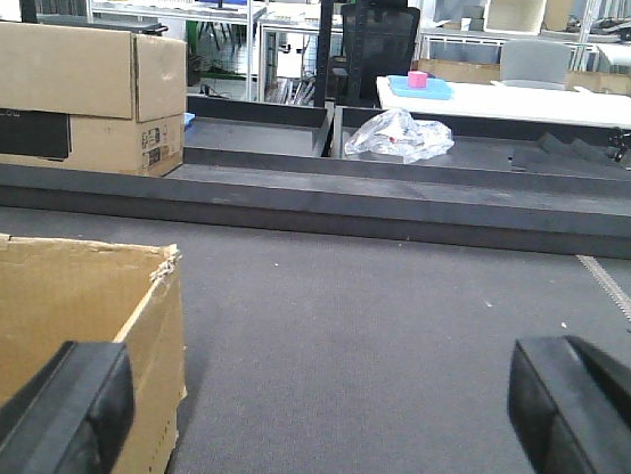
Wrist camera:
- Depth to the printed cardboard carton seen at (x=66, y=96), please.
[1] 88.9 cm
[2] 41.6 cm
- [1] 88.9 cm
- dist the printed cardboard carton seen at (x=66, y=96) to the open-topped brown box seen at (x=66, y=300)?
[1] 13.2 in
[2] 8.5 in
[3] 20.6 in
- [3] 20.6 in
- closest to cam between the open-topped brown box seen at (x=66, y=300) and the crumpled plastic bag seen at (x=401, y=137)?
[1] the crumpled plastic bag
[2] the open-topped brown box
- [2] the open-topped brown box
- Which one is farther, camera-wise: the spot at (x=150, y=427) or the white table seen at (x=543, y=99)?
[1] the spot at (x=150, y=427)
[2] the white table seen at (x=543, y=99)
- [2] the white table seen at (x=543, y=99)
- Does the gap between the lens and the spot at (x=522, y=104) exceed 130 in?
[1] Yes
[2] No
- [2] No
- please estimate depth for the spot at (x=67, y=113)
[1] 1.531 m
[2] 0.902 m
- [2] 0.902 m
